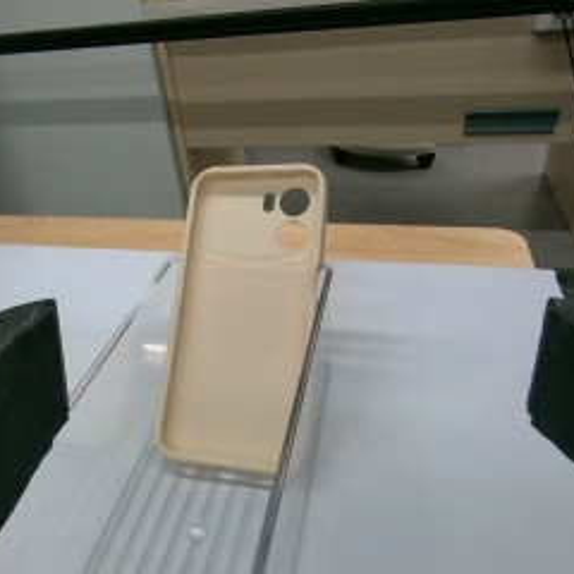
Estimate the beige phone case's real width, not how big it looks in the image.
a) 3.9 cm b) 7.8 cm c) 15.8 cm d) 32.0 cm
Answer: b) 7.8 cm
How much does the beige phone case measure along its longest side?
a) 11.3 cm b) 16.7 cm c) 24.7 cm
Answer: b) 16.7 cm
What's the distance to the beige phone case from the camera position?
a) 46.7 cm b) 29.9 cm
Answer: b) 29.9 cm
